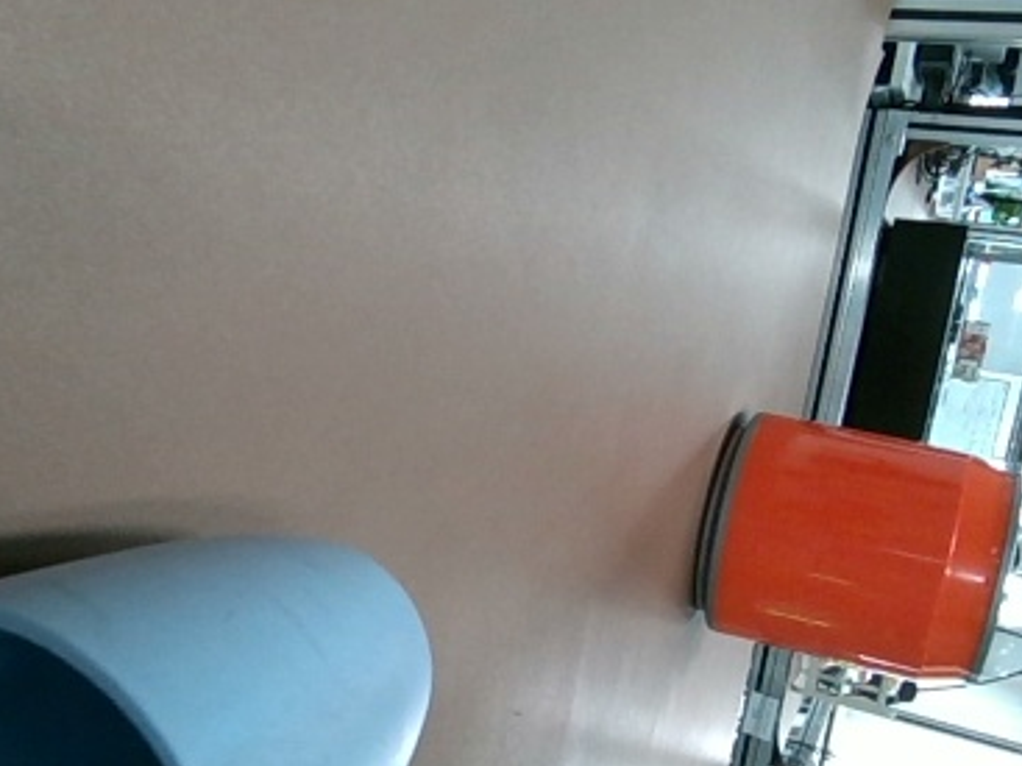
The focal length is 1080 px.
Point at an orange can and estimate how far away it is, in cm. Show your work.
Position in the image: (853, 547)
Edge pixels: (832, 658), (880, 435)
Span in pixels = √((880 - 832)² + (658 - 435)²) = 228 px
True span ≈ 17.0 cm
Distance = focal length · true span / span in pixels = 1080 · 17.0 / 228 = 80.5 cm
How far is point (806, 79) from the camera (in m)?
0.813
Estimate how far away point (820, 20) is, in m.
0.821
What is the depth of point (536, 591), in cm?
46.2
